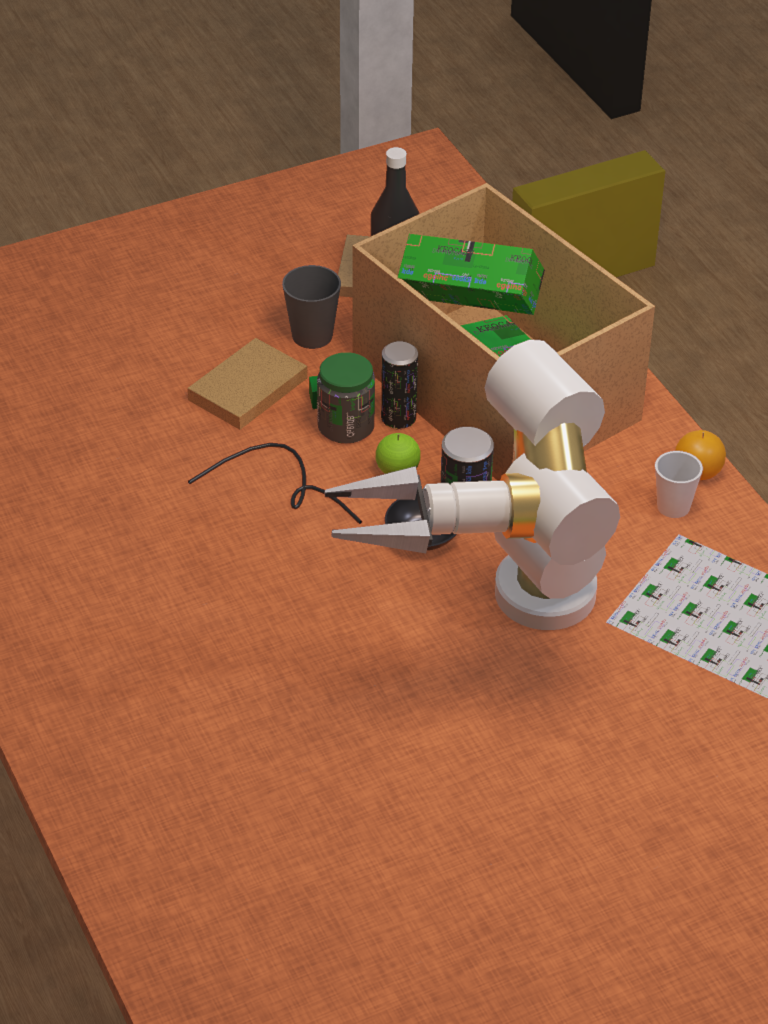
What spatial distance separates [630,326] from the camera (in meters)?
3.36

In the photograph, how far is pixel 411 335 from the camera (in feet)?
11.30

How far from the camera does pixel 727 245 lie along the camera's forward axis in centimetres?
539.4

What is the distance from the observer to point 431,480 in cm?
342.4

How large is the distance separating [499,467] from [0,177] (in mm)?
2521

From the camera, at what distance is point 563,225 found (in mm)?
5115

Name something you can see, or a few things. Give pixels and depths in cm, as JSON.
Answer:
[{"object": "box", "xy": [472, 273], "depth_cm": 338.0}]

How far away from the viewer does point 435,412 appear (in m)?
3.49

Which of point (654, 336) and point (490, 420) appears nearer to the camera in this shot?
point (490, 420)

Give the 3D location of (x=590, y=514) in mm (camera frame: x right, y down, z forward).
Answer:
(258, 3, 2908)

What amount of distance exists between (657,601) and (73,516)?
0.84 m

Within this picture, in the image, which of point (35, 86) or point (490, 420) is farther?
point (35, 86)

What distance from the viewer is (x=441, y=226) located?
356.6 cm

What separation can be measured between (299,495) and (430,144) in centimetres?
91.2

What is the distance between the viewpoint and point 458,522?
2.91 metres

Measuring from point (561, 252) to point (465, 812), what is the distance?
0.94m

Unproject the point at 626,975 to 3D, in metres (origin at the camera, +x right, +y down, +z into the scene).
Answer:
(0.291, 0.556, 2.798)

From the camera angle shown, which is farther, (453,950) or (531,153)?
(531,153)
